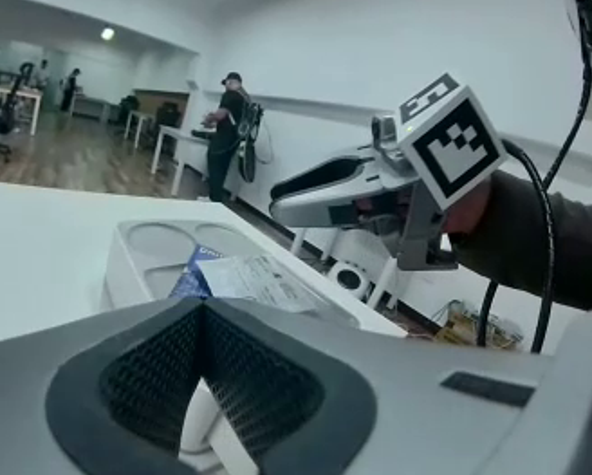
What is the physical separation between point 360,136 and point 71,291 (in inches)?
100.74

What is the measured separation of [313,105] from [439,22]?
1.418m

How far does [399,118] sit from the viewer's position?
218 millimetres

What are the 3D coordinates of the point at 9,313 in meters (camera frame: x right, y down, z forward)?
(-0.276, 0.103, 0.187)

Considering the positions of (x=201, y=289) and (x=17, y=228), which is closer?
(x=201, y=289)

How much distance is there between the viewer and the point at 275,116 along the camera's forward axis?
3046mm

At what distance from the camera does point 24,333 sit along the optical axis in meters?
0.185

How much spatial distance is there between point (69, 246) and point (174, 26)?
178.60 inches

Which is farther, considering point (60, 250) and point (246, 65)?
point (246, 65)

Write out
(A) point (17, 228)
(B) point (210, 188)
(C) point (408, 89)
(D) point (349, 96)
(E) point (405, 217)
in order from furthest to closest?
(B) point (210, 188) → (D) point (349, 96) → (C) point (408, 89) → (A) point (17, 228) → (E) point (405, 217)

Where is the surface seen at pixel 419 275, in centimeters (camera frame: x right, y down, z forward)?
(97.1, 31.6, 227.2)

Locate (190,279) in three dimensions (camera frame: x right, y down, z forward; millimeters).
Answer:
(-96, 42, 249)

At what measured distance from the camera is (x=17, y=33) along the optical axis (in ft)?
6.666

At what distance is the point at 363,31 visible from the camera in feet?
7.124

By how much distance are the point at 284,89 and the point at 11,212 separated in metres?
3.035

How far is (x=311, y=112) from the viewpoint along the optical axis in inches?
107.95

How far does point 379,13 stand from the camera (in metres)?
2.039

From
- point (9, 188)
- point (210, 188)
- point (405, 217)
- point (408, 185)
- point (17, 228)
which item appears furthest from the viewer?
point (210, 188)

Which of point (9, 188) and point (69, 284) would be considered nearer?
point (69, 284)

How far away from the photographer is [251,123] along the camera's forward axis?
8.718 feet

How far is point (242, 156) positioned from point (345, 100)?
1.160 metres

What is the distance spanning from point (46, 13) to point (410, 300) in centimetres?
635.0

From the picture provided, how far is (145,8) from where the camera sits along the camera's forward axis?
266.1cm
